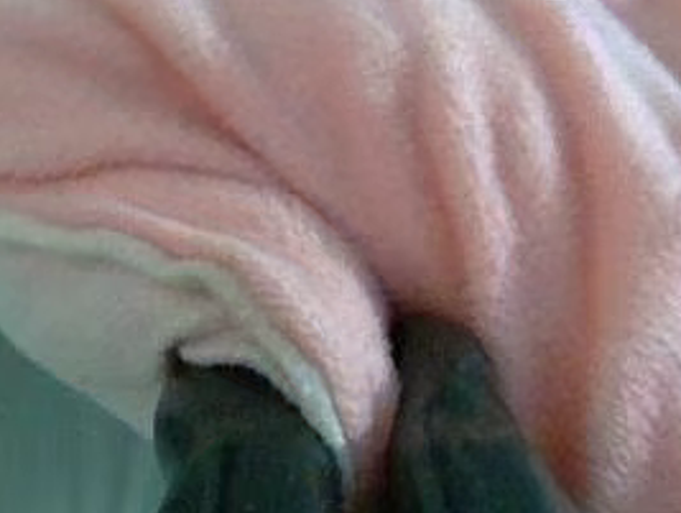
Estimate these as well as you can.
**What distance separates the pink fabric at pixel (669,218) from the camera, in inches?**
3.9

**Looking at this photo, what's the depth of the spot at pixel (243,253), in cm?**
8.8

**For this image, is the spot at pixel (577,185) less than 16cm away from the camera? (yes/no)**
Yes.

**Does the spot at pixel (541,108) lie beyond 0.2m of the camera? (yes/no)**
No.

